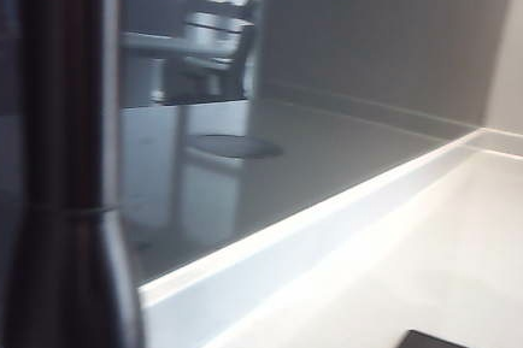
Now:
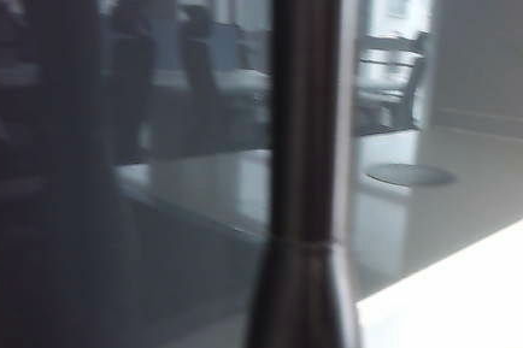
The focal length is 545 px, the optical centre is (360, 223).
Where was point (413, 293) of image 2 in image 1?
[227, 264]
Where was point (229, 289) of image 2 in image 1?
[1, 265]
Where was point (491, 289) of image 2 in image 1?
[309, 259]
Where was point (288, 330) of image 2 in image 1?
[52, 302]
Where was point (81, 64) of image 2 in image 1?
out of view
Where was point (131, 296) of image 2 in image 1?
out of view
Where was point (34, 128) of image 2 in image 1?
out of view
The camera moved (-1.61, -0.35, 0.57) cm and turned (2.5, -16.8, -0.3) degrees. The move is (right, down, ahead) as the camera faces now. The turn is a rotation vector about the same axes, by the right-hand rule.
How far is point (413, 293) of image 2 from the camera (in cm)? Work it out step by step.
In image 1: (227, 264)
Lens distortion: small
With the camera's turn undone = (227, 264) rotated by (-2.5, 16.8, 0.3) degrees = (389, 286)
Shift in x = 389 - 413 = -24 px
Pixels from centre = 389 - 360 = 29 px
Depth = (focal length * move right - pixels from centre * move ahead) / shift = (545 * (-1.61) - 29 * 0.57) / (-24) = (-877.45 - 16.53) / (-24) = -893.98 / (-24) = 37.2 cm
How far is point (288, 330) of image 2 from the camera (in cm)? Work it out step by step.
In image 1: (52, 302)
Lens distortion: small
With the camera's turn undone = (52, 302) rotated by (-2.5, 16.8, 0.3) degrees = (236, 316)
Shift in x = 236 - 288 = -52 px
Pixels from centre = 236 - 360 = -124 px
Depth = (focal length * move right - pixels from centre * move ahead) / shift = (545 * (-1.61) - (-124) * 0.57) / (-52) = (-877.45 - (-70.68)) / (-52) = -806.77 / (-52) = 15.5 cm
